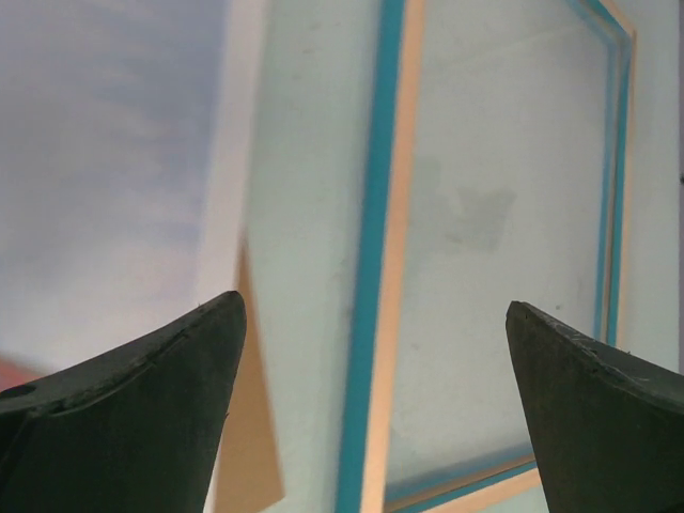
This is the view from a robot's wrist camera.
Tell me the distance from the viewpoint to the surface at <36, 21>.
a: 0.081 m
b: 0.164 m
b
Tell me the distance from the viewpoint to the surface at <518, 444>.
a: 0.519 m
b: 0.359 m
b
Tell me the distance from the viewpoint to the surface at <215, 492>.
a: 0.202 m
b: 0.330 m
a
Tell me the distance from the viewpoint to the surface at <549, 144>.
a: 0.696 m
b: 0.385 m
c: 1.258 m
b
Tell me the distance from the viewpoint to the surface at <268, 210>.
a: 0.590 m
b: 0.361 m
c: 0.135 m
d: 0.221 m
d
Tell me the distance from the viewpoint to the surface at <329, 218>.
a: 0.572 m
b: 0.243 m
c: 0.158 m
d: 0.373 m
b
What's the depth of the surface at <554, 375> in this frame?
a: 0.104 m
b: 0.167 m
a
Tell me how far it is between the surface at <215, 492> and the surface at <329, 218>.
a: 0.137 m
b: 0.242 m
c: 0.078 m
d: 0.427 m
a
